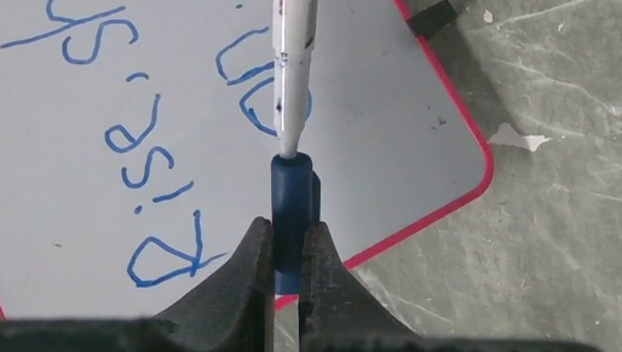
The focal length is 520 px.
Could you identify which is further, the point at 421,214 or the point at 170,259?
the point at 421,214

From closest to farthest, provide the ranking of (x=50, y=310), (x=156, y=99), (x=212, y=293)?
1. (x=212, y=293)
2. (x=50, y=310)
3. (x=156, y=99)

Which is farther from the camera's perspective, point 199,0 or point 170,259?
point 199,0

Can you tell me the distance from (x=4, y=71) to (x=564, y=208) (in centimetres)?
35.4

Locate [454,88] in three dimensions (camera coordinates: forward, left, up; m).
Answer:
(0.364, -0.101, 0.061)

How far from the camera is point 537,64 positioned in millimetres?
326

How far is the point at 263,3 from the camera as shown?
1.091ft

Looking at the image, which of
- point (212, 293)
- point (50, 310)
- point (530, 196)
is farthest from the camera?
point (530, 196)

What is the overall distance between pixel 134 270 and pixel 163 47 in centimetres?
13.3

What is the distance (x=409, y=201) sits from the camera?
31.8 centimetres

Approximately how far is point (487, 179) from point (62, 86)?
26.3cm

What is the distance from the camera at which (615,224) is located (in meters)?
0.319

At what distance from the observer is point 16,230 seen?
0.286m

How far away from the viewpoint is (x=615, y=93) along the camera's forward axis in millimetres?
302

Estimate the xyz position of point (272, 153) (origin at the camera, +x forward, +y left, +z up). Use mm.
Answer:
(313, 22, 14)

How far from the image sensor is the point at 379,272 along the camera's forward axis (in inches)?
17.47

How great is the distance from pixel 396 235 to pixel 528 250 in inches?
4.33

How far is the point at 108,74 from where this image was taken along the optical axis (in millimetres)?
310

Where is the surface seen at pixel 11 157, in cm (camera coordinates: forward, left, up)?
(29.4, 16.8, 1.0)

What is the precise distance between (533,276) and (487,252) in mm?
35

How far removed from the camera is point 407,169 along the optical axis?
0.321 meters

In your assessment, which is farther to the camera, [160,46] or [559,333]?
[559,333]
